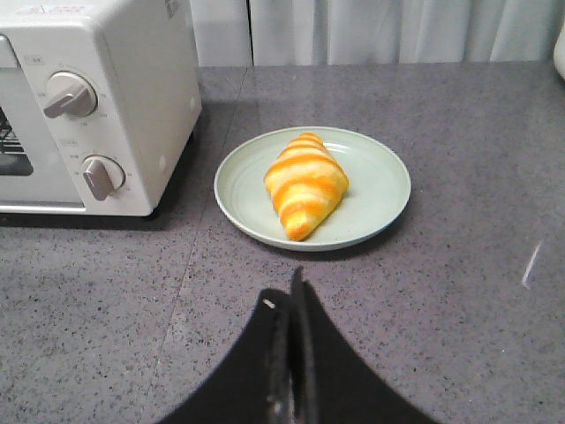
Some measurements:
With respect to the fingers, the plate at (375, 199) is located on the right.
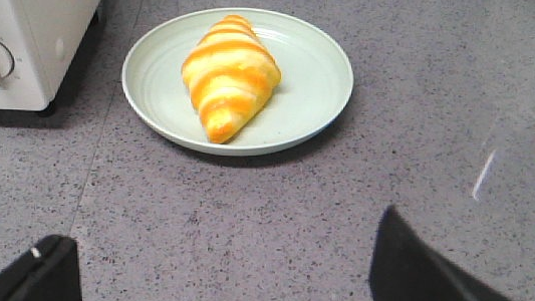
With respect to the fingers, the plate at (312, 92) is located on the right.
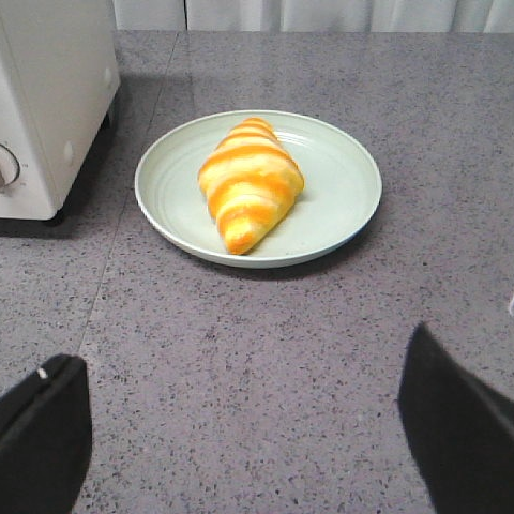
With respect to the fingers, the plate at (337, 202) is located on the right.
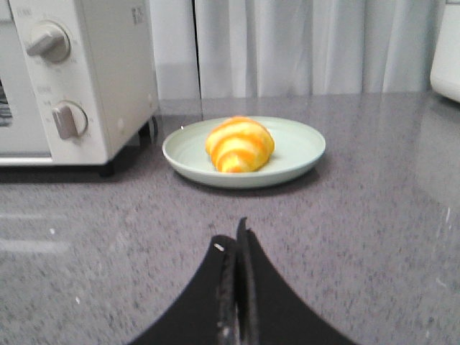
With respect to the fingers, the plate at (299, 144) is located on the right.
